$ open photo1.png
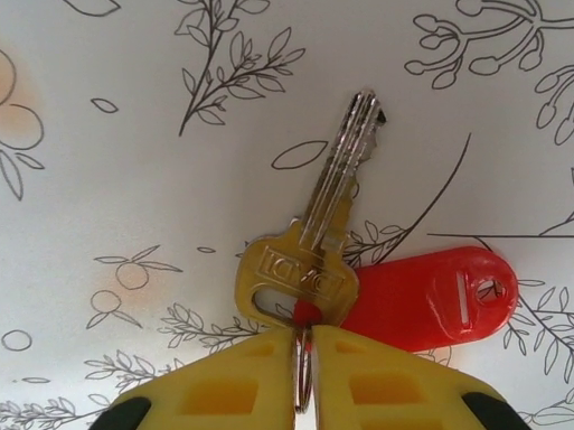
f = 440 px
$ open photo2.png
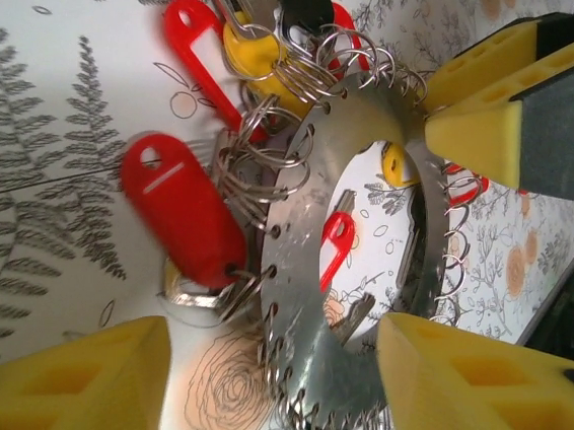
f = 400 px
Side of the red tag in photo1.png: right.
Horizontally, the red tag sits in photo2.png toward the left.
